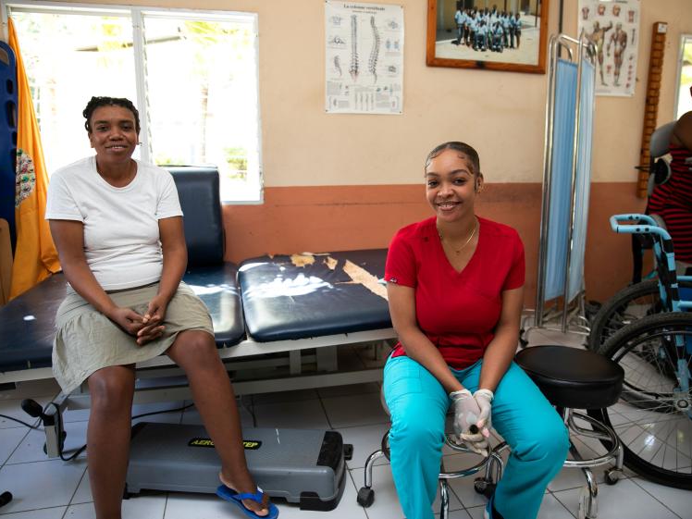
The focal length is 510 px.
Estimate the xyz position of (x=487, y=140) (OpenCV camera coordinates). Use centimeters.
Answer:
(100, -84, 358)

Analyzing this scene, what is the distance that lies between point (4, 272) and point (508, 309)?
2754 millimetres

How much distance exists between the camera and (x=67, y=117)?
3035 mm

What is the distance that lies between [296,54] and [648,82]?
2.62 metres

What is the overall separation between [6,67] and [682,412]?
141 inches

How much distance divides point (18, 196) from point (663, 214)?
3.39m

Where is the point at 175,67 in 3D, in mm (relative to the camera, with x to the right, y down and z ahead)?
(-1037, -1164, 3109)

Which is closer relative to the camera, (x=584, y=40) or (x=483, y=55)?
(x=584, y=40)

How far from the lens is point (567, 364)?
1.56 meters

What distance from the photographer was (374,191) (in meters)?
3.44

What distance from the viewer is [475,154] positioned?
5.04 feet

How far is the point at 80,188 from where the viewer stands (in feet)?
5.80

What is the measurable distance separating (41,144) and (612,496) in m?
3.25

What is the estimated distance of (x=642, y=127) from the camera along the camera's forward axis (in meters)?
3.82

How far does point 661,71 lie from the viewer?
3745mm

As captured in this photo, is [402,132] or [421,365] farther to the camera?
[402,132]

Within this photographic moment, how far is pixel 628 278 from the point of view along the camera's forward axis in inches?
158

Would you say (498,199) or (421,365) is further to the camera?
(498,199)

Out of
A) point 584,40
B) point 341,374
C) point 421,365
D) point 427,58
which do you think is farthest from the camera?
point 427,58

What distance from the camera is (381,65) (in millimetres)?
3265

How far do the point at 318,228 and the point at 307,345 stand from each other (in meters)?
1.53

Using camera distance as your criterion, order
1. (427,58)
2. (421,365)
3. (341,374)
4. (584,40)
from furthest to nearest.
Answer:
1. (427,58)
2. (584,40)
3. (341,374)
4. (421,365)

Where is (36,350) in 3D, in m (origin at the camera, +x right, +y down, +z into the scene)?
(-1.04, 0.31, 1.73)
